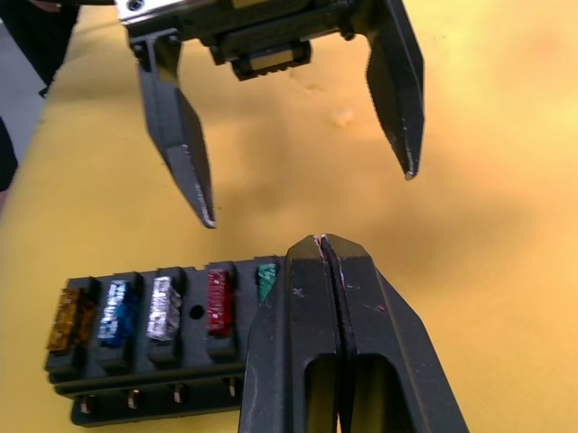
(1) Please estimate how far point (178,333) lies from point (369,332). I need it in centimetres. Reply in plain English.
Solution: I'd say 7.4 cm.
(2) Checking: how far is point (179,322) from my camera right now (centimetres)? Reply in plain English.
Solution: Maybe 11.6 cm.
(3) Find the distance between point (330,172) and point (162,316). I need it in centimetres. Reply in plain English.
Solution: Around 10.3 cm.
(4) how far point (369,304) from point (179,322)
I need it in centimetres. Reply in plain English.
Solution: About 7.3 cm, straight-line.
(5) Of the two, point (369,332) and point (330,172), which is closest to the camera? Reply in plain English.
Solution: That would be point (369,332).
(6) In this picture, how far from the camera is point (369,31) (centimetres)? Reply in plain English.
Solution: Looks like 13.8 cm.
